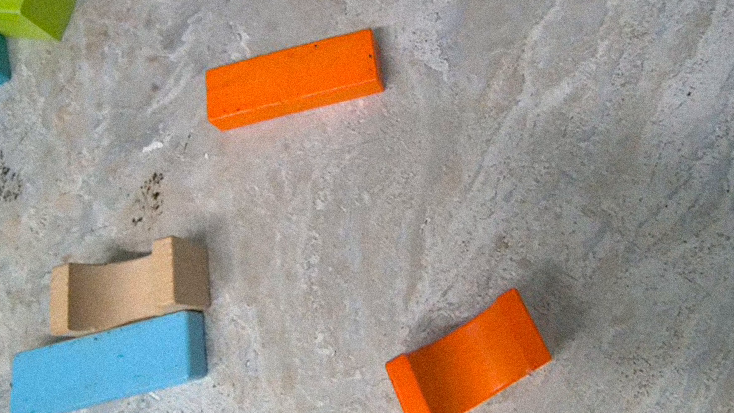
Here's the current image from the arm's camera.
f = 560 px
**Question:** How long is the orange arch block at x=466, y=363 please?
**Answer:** 6 cm.

